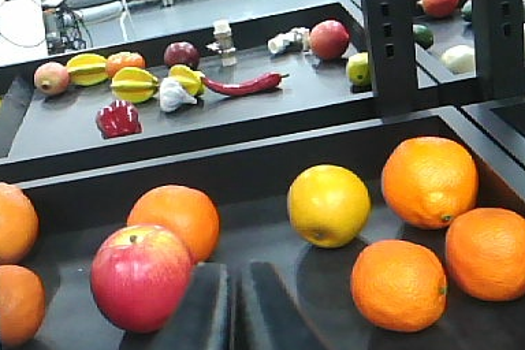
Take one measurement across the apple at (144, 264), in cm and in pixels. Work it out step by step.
Real size ≈ 9.5 cm
Edges: (115, 324), (163, 227)
Size in the image = √((163 − 115)² + (324 − 227)²) = 108 px
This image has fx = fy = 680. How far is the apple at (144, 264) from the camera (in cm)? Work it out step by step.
Depth = focal length × real size ÷ size in the image = 680 × 9.5 ÷ 108 = 59.8 cm
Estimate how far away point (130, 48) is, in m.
1.62
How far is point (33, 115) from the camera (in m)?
1.45
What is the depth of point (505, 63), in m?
0.82
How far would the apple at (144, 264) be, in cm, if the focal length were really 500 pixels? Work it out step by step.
Depth = focal length × real size ÷ size in the image = 500 × 9.5 ÷ 108 = 44.0 cm
